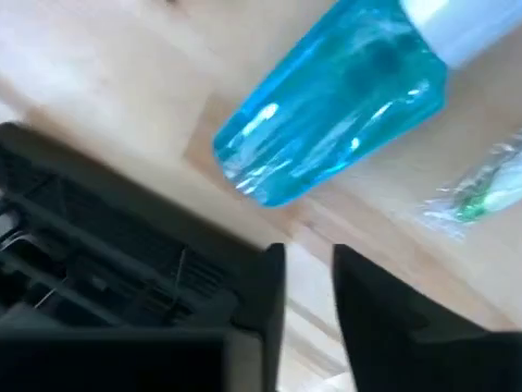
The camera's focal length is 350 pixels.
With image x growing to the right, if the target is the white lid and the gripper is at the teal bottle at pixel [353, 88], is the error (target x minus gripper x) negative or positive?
Positive

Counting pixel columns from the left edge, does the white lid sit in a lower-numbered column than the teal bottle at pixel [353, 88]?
No

